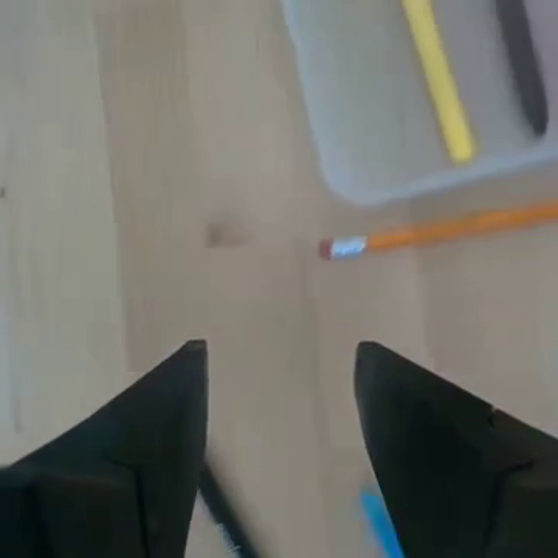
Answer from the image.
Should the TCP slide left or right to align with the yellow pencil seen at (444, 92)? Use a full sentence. With the gripper as reference, the yellow pencil seen at (444, 92) sits to the right.
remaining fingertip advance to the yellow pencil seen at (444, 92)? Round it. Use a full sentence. The gripper's remaining advance to be level with the yellow pencil seen at (444, 92) is 14 cm.
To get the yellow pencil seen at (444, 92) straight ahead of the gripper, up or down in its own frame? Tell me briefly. Move up.
